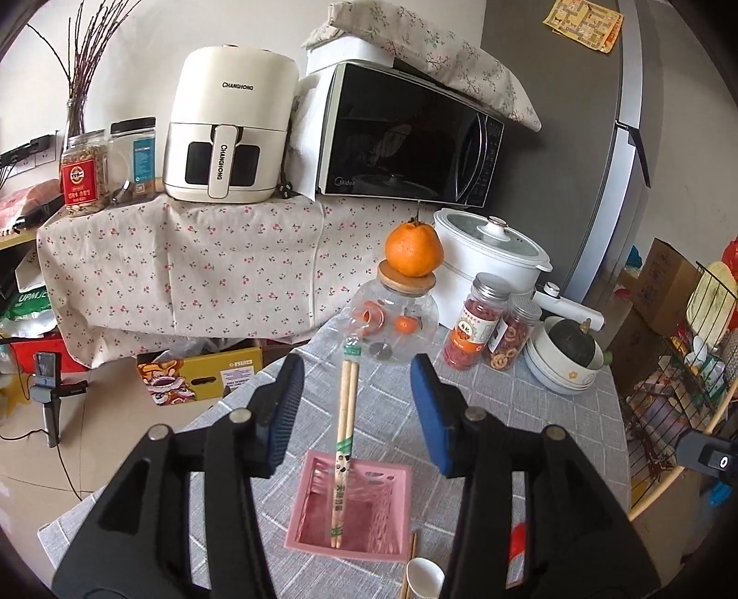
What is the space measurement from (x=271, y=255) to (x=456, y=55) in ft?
1.81

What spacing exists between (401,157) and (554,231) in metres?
0.50

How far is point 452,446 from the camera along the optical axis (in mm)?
68

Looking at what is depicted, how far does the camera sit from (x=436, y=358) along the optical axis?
429 mm

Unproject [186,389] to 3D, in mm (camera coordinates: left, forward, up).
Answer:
(362, 500, -212)

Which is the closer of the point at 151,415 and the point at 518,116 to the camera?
the point at 151,415

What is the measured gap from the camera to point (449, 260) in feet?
1.46

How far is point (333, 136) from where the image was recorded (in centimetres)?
41.5

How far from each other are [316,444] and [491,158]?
698 millimetres

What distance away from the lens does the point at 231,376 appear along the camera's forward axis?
0.54m

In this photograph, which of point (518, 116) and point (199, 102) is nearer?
point (199, 102)

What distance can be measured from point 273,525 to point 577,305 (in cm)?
62.3

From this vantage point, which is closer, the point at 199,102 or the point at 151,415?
the point at 199,102

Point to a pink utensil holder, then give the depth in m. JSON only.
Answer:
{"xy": [358, 507], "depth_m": 0.217}

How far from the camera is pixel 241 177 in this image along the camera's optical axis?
0.43 m

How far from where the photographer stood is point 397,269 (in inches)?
14.59

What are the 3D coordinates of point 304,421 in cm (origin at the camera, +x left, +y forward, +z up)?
(6.0, 29.8, -15.1)

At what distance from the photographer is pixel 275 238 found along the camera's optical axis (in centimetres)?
50.4
